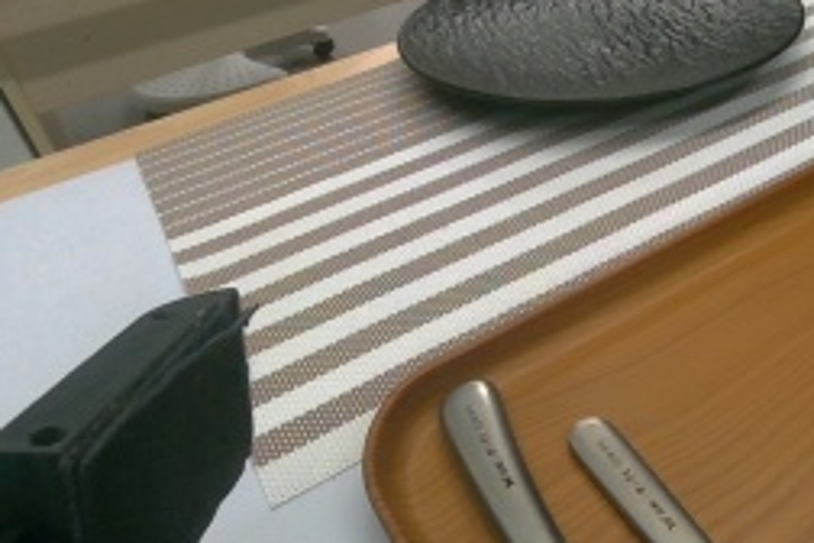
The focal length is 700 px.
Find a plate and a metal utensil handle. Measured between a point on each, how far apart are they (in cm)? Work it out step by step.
Plate: at (615, 27), depth ≈ 38.5 cm
Metal utensil handle: at (473, 412), depth ≈ 18.6 cm
Difference across the image ≈ 18.9 cm
Depth difference = 38.5 - 18.6 = 19.9 cm
Straight-line distance = √(difference across the image² + depth difference²) = √(18.9² + 19.9²) = 27.4 cm
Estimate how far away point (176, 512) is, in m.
0.075
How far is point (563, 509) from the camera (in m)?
0.167
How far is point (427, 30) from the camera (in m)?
0.386
